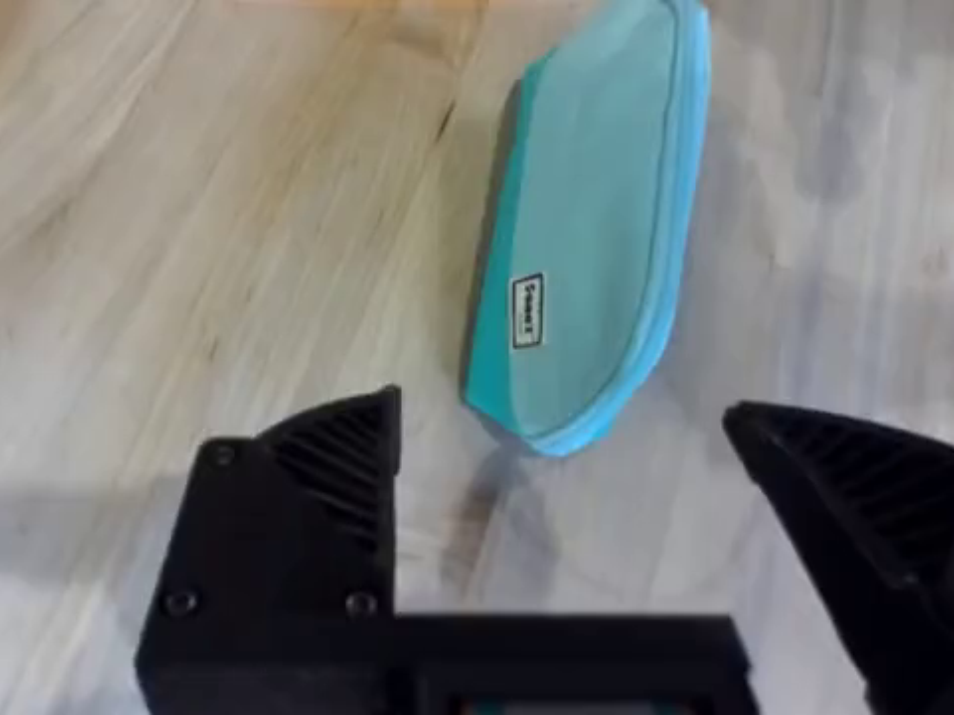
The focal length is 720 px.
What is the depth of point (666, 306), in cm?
27.5
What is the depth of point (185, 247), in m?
0.33
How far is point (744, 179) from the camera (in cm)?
44.8
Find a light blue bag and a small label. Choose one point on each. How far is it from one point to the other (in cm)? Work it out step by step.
Light blue bag: pixel (579, 294), depth ≈ 29.6 cm
Small label: pixel (525, 286), depth ≈ 31.7 cm
Gap across the image ≈ 1.9 cm
Depth gap = 31.7 - 29.6 = 2.1 cm
Straight-line distance = √(gap across the image² + depth gap²) = √(1.9² + 2.1²) = 2.8 cm
